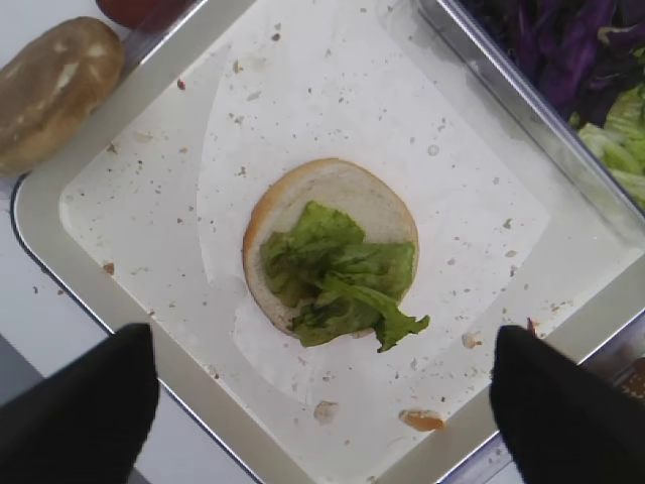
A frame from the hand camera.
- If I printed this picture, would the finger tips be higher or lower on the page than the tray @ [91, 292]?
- In the picture, the finger tips appear lower than the tray @ [91, 292].
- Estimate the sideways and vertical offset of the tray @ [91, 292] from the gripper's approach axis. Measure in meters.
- The gripper should go 0.117 m left and 0.048 m down.
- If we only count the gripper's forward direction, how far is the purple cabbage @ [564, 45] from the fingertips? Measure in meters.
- 0.151 m ahead.
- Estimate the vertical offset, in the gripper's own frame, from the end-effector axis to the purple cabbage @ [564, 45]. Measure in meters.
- Go 0.067 m up.
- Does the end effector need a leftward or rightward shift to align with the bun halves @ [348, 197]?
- Hmm, right.
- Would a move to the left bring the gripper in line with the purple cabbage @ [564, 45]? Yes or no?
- no
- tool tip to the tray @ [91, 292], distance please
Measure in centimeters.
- The tray @ [91, 292] is 17.6 cm away.
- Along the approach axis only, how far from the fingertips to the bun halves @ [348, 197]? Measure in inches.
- 5.4 in ahead.
